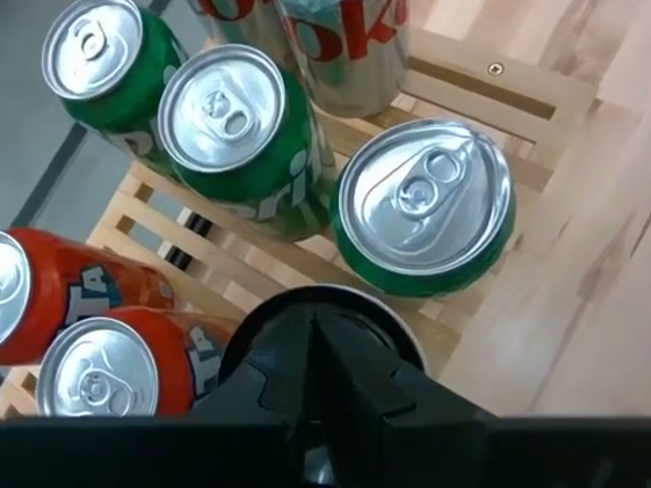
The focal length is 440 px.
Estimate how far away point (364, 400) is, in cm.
6.5
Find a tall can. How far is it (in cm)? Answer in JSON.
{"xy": [349, 33], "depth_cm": 19.8}
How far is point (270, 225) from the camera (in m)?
0.226
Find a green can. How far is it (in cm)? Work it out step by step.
Location: (243, 140)
Endpoints: (180, 178), (314, 118)
Span in pixels = √((314 - 180)² + (178 - 118)²) = 147 px
Real span ≈ 5.9 cm
Depth = focal length · real span / span in pixels = 440 · 5.9 / 147 = 17.7 cm
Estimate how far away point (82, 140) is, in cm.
161.6
